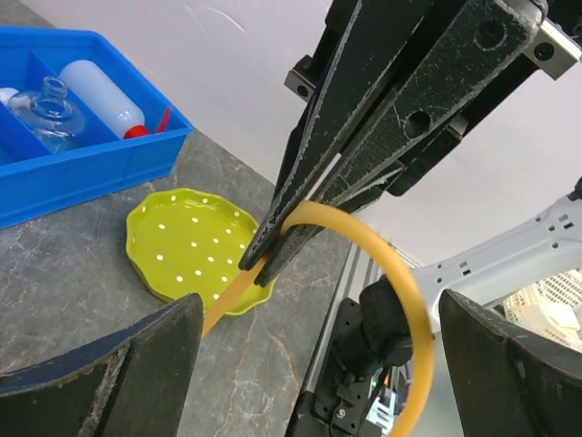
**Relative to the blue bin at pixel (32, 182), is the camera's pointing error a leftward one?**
No

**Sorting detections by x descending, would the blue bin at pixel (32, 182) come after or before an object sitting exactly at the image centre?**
After

